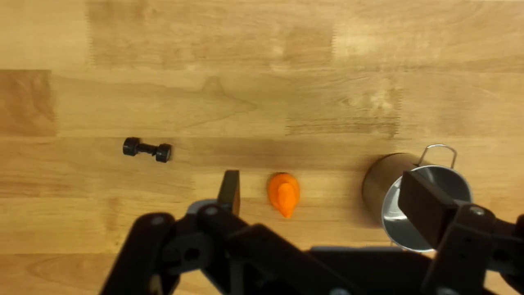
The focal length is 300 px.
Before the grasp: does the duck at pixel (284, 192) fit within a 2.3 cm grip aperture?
No
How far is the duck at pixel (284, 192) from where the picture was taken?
Roughly 345 mm
